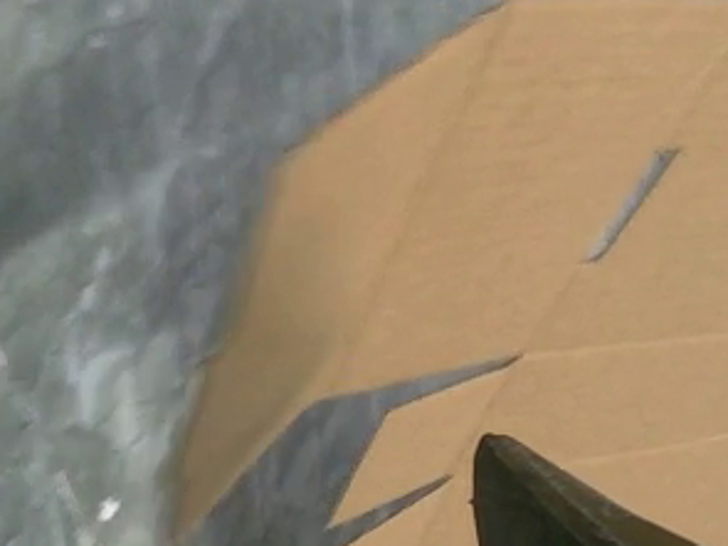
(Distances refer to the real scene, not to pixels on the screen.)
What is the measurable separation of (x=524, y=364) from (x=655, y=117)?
6.6 cm

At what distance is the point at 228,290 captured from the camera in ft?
0.955

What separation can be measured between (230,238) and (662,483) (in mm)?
147

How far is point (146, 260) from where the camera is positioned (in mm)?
260

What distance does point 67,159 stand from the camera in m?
0.236

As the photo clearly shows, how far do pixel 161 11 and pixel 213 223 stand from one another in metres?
0.061

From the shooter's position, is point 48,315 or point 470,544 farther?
point 470,544

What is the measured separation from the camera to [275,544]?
1.023ft

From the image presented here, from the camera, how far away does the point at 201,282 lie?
0.280 m

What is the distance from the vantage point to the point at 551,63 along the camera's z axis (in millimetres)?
158

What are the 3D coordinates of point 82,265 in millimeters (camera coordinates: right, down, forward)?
(-71, -2, 239)

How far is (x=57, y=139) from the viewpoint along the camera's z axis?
0.233 metres

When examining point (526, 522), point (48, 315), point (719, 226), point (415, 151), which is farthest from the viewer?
point (48, 315)

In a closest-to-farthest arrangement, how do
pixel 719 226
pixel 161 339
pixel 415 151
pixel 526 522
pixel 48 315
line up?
1. pixel 526 522
2. pixel 415 151
3. pixel 719 226
4. pixel 48 315
5. pixel 161 339

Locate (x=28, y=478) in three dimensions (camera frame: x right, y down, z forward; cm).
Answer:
(-8.1, 4.9, 22.3)

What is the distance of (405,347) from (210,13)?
137mm

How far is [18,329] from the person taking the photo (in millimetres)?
222

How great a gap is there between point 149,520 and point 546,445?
0.109 meters

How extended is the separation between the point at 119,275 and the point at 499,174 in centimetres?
11.9

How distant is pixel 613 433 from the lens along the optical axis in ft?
0.847

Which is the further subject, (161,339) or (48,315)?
(161,339)

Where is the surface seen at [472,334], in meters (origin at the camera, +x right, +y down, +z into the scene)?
(0.022, 0.013, 0.203)

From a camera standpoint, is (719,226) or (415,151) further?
(719,226)
